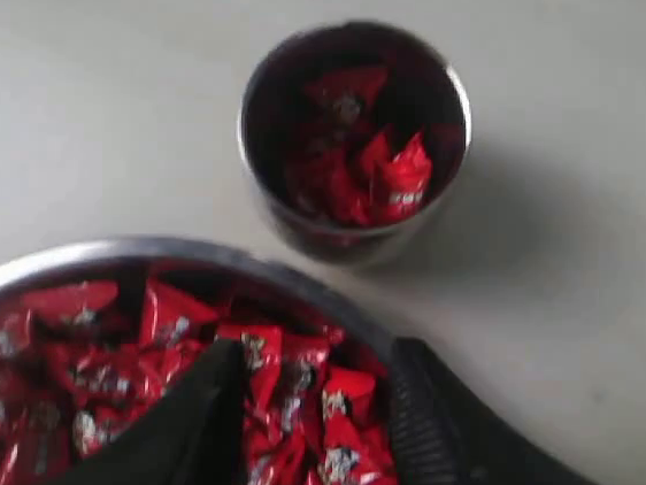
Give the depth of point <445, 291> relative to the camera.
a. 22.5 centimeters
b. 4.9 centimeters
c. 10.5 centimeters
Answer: a.
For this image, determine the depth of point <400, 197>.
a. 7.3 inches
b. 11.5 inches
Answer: a.
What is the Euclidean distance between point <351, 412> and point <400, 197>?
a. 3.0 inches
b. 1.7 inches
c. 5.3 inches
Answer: a.
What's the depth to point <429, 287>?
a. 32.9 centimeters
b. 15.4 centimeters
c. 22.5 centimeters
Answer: c.
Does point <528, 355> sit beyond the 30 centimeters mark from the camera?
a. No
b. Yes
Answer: a.
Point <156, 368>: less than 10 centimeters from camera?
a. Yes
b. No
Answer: b.
